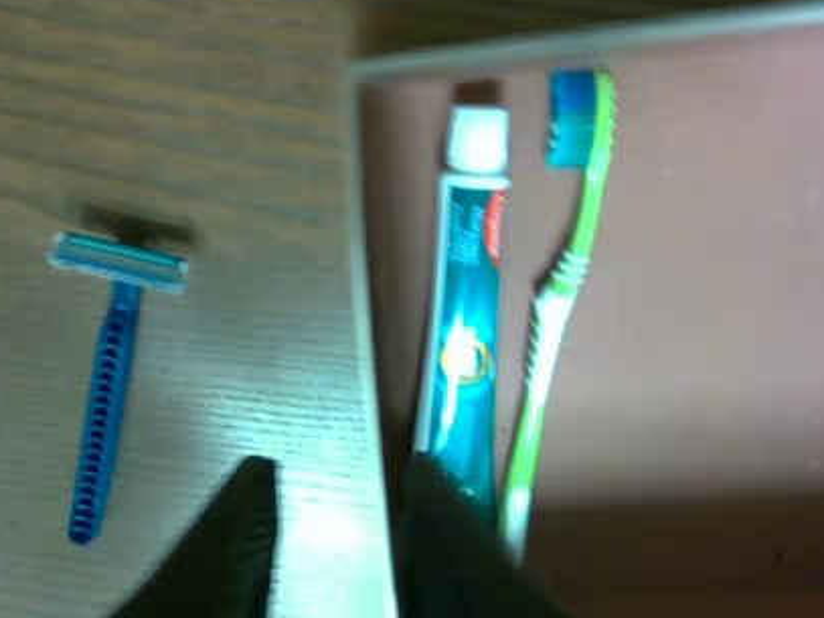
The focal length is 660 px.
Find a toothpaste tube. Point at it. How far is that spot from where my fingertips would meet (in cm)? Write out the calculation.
Where the fingertips would meet: pixel (316, 487), depth: about 9.5 cm
Toothpaste tube: pixel (460, 377), depth: about 20.7 cm
Ahead = object depth - fingertip depth = 20.7 - 9.5 = 11.2 cm
Right of the fingertips: about 4.4 cm
Down from the fingertips: about 0.5 cm
Total distance = sqrt(ahead^2 + right^2 + down^2) = sqrt(11.2^2 + 4.4^2 + 0.5^2) = 12.0 cm
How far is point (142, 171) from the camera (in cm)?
21.9
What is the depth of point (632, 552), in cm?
23.2
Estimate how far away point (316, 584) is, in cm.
24.5
